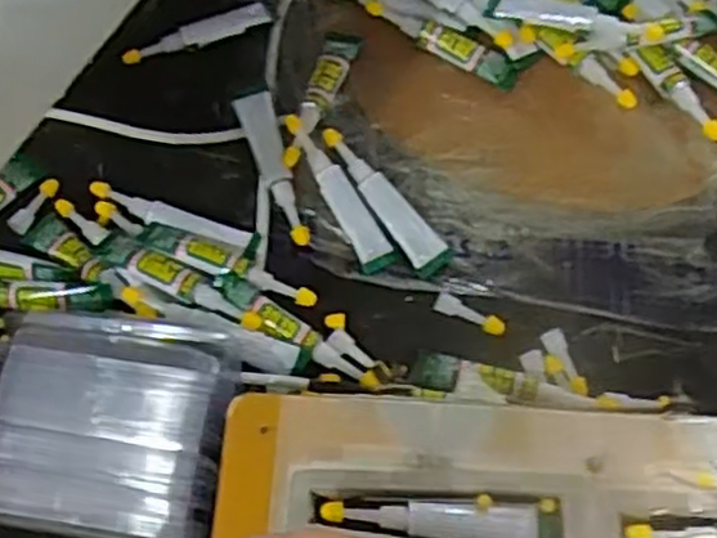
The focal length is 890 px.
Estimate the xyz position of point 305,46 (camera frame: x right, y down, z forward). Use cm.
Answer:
(-2.8, -11.6, 46.8)

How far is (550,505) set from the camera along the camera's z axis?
13.15 inches

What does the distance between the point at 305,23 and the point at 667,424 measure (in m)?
0.272

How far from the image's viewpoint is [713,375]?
15.45 inches

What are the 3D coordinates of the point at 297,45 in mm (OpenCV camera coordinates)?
(-32, -118, 471)

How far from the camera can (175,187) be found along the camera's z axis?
42.9cm

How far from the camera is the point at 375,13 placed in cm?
46.7

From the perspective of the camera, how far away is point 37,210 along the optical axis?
1.405ft

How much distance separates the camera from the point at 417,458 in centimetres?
33.8

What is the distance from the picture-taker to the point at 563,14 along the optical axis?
45.0cm

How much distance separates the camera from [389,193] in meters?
0.422

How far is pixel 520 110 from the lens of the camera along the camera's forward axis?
1.479 ft

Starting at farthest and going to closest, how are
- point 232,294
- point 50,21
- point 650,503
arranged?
point 232,294 → point 650,503 → point 50,21

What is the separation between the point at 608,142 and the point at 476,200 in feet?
0.236

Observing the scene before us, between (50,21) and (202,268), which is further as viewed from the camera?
(202,268)

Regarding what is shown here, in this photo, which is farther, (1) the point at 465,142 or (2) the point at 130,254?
(1) the point at 465,142

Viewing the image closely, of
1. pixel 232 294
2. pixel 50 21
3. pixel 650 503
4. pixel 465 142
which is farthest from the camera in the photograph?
pixel 465 142

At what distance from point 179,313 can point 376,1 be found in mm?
199

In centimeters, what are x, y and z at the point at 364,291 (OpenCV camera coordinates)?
(0.3, 1.0, 40.9)

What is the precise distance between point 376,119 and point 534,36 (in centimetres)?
9.0

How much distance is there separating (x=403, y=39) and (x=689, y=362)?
0.210m

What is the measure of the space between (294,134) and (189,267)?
0.279 feet

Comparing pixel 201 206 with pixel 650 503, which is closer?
pixel 650 503
